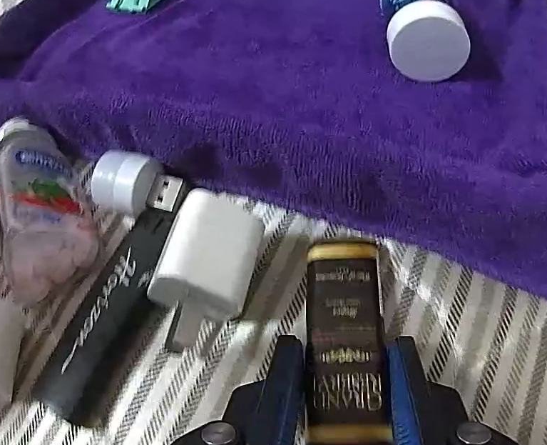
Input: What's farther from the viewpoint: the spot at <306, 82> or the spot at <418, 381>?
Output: The spot at <306, 82>
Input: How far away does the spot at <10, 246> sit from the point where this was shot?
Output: About 125 mm
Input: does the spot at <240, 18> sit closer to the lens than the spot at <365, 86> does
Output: No
